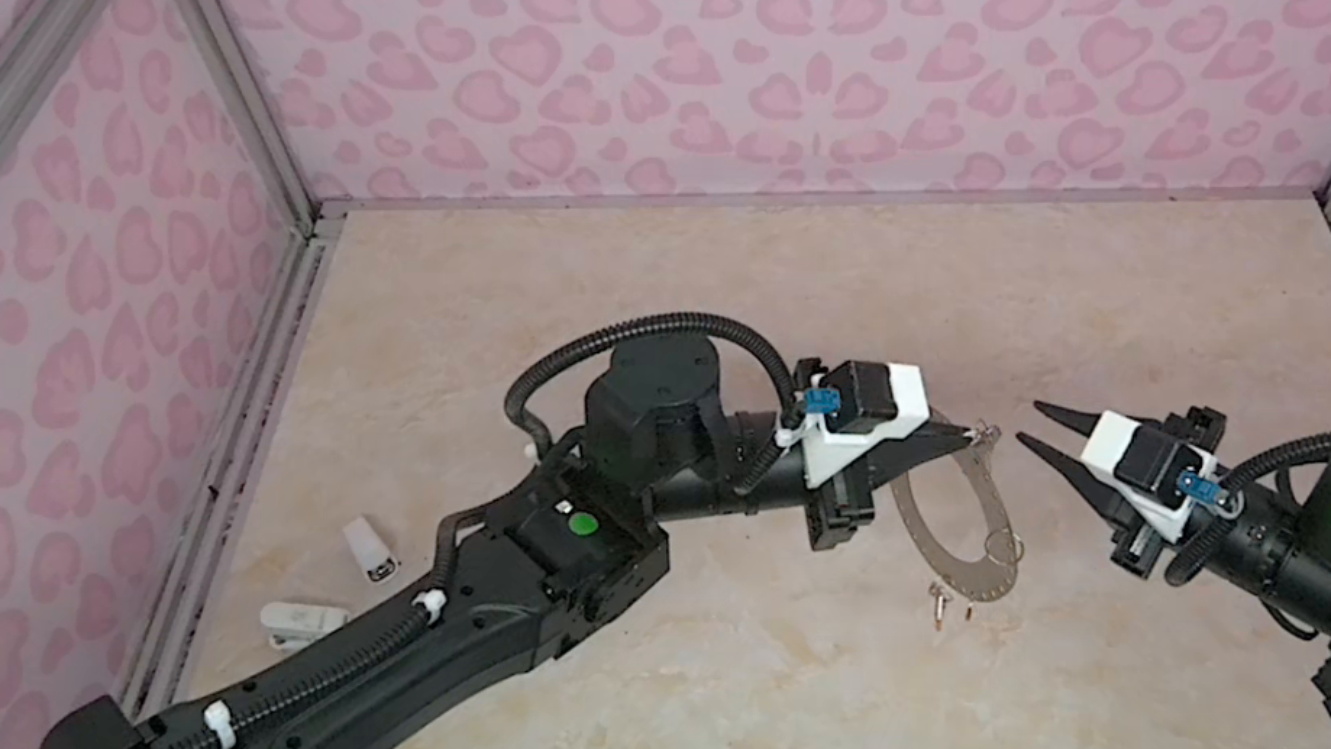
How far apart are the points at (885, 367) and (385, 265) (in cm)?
79.9
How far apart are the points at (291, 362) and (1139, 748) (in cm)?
87.8
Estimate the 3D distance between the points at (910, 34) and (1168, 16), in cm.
26.0
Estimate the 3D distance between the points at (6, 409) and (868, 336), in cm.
74.0
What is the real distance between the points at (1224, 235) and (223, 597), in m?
1.073
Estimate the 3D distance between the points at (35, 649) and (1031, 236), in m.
0.998
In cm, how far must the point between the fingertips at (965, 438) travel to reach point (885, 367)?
12.3
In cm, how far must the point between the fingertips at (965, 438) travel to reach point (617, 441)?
22.2
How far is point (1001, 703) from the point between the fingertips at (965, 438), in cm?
33.8
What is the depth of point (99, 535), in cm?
91.8
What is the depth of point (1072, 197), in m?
1.253
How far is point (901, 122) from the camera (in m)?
1.191
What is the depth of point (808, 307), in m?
1.145
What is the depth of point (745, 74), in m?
1.141
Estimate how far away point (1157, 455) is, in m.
0.527
